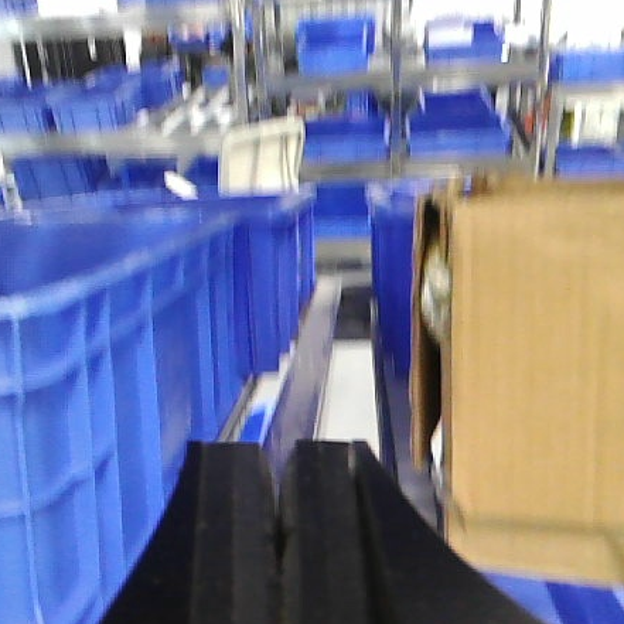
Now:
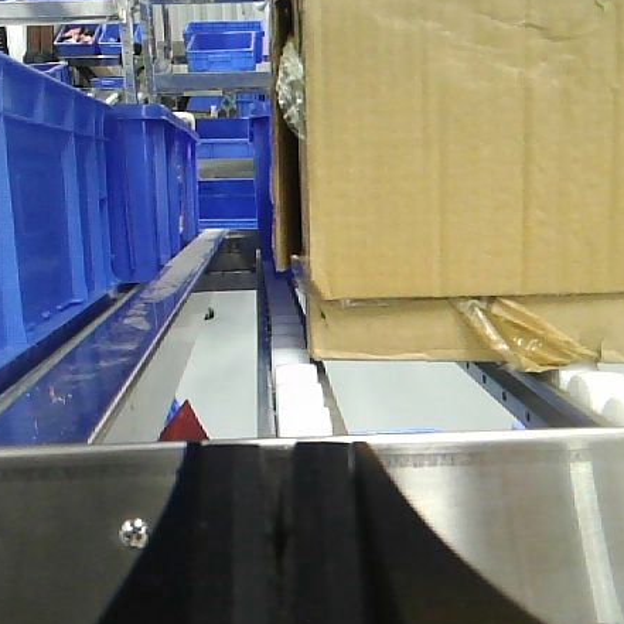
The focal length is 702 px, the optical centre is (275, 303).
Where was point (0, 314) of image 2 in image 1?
[144, 501]
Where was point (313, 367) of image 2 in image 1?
hidden
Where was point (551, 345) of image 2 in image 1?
out of view
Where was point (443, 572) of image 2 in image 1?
on the gripper
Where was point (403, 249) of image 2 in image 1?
[554, 473]
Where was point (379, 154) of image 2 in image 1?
[531, 377]
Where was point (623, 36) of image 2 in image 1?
out of view
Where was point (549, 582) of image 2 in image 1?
out of view
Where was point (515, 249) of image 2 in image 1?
out of view
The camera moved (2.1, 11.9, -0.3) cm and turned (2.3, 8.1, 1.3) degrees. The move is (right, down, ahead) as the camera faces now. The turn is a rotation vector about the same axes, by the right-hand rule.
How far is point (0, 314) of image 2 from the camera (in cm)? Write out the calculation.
In image 1: (144, 501)
Lens distortion: small
Corrected for the turn = (144, 501) rotated by (-2.3, -8.1, -1.3) degrees = (41, 544)
Shift in y = 544 - 314 = 230 px
Pixels from centre = 544 - 303 = 241 px
Depth = (focal length * move down - pixels from centre * move ahead) / shift = (702 * 11.9 - 241 * (-0.3)) / 230 = (8353.8 - (-72.3)) / 230 = 8426.1 / 230 = 36.6 cm
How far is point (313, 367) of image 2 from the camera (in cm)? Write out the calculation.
In image 1: hidden, so can't triangulate
Estimated depth ≈ 36.3 cm
